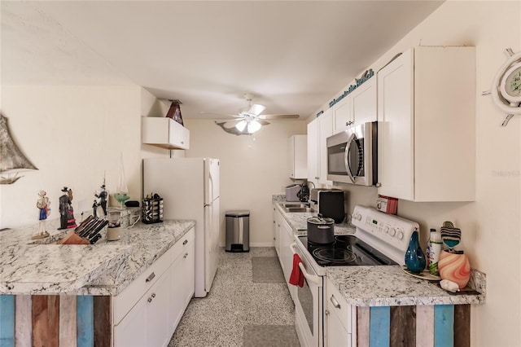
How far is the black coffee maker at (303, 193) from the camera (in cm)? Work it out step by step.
Opposite edges: (303, 183), (303, 202)
Actual span: about 33.2 cm
Apparent span = 202 - 183 = 19 px
Focal length: about 230 px
Depth = focal length * actual span / apparent span = 230 * 33.2 / 19 = 401.9 cm
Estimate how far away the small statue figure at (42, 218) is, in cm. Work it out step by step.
Opposite edges: (45, 191), (39, 238)
Actual span: about 33.6 cm
Apparent span = sqrt((45 - 39)^2 + (238 - 191)^2) = 47 px
Depth = focal length * actual span / apparent span = 230 * 33.6 / 47 = 164.4 cm
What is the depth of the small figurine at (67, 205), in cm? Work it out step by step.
Opposite edges: (66, 186), (67, 228)
Actual span: about 34.6 cm
Apparent span = sqrt((67 - 66)^2 + (228 - 186)^2) = 42 px
Depth = focal length * actual span / apparent span = 230 * 34.6 / 42 = 189.5 cm
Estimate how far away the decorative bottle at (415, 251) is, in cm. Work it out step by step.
Opposite edges: (415, 230), (415, 273)
Actual span: about 24.4 cm
Apparent span = 273 - 230 = 43 px
Depth = focal length * actual span / apparent span = 230 * 24.4 / 43 = 130.5 cm
